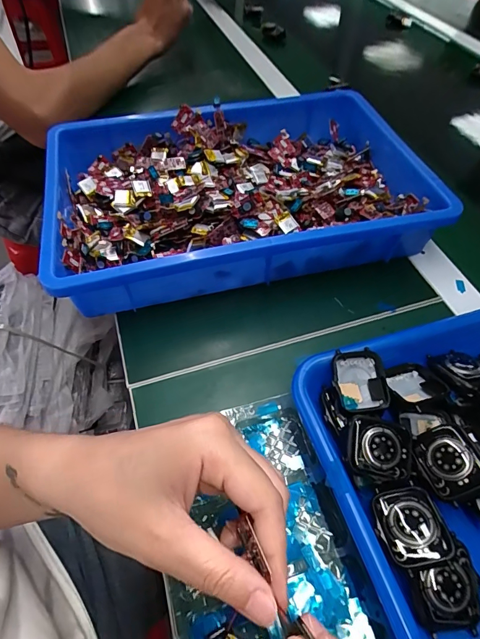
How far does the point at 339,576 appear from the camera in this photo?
23.0cm

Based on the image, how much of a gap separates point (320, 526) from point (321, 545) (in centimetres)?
1.0

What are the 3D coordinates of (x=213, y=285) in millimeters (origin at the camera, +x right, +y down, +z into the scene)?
(-24, -30, 345)

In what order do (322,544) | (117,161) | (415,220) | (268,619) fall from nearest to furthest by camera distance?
1. (268,619)
2. (322,544)
3. (415,220)
4. (117,161)

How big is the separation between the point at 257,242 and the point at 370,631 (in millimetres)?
262

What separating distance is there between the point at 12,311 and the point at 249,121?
21.80 inches

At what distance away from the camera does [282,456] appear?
27.3cm

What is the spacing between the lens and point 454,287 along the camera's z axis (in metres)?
0.374

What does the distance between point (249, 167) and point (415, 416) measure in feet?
1.060

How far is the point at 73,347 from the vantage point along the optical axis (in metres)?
0.816

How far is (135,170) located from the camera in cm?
43.9

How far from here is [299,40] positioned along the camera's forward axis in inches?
33.27

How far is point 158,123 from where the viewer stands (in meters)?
0.450

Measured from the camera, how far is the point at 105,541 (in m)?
0.169

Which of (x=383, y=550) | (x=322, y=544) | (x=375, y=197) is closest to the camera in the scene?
(x=383, y=550)

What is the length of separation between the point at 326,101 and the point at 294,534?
18.52 inches

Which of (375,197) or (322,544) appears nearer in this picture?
(322,544)

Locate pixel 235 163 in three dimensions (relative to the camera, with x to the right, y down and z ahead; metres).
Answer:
(-0.005, -0.181, 0.448)

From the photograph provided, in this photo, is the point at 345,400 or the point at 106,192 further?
the point at 106,192

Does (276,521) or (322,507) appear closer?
(276,521)

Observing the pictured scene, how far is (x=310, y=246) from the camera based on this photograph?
327 mm

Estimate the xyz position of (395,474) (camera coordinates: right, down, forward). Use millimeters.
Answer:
(95, 95, 236)

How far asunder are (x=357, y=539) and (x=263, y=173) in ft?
1.203
